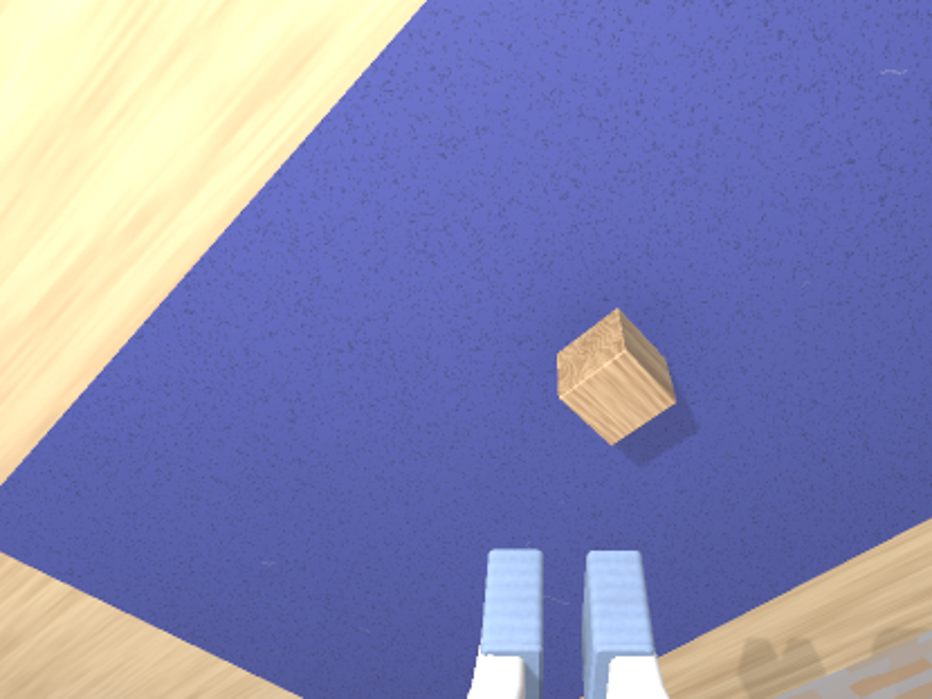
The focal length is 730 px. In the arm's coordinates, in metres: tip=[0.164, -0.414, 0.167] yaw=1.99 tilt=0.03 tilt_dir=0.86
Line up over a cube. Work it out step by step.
Cube: at (614, 378)
Spot straight below the gripper: (548, 200)
Error right in the picture ≈ 0.022 m
Error up in the picture ≈ -0.047 m
Picture right, in the arm's axes = (cos(yaw), sin(yaw)) = (cos(1.99), sin(1.99)) = (-0.407, 0.913)
Picture up, in the arm's axes = (-sin(yaw), cos(yaw)) = (-0.913, -0.407)
Move = error right × picture right + error up × picture up = 0.022 × (-0.407, 0.913) + (-0.047) × (-0.913, -0.407) = (0.034, 0.039) m
Goal = tip + move = (0.164, -0.414) + (0.034, 0.039) = (0.198, -0.375) m
Distance to move = √(0.034² + 0.039²) = 0.052 m
Lined up before moving (within 0.02 m)? 0.052 ≥ 0.02, so no
